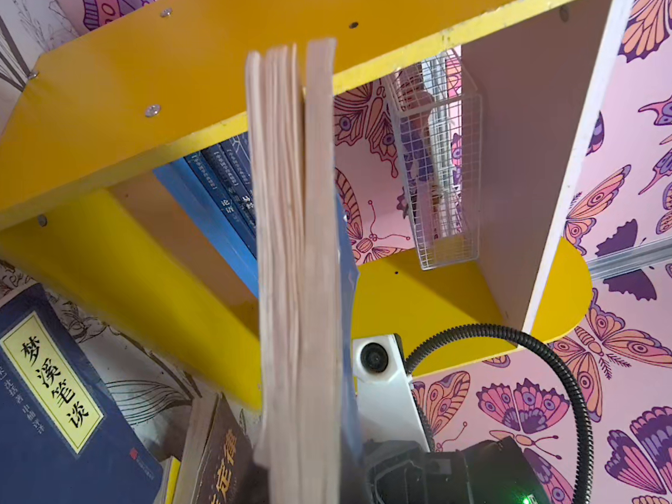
distance camera the spot at pixel [111, 307] 34.0 centimeters
Guess how far the spot at pixel [556, 404] is from the lens. 88.5 centimeters
In three-dimensional space, how far apart are the spot at pixel [556, 404] and the spot at pixel [619, 356]? 16.5 centimeters
distance from camera to the spot at pixel [16, 166]? 24.8 centimeters
Is the spot at pixel [134, 284] at a shallower depth than the spot at pixel [619, 356]? Yes
What is the depth value of the spot at pixel [625, 384]? 87.3 centimeters
How far is the spot at pixel [16, 166] located from the spot at pixel [625, 384]? 105.3 centimeters
Distance of the spot at pixel [149, 376] from the lens? 38.8 centimeters
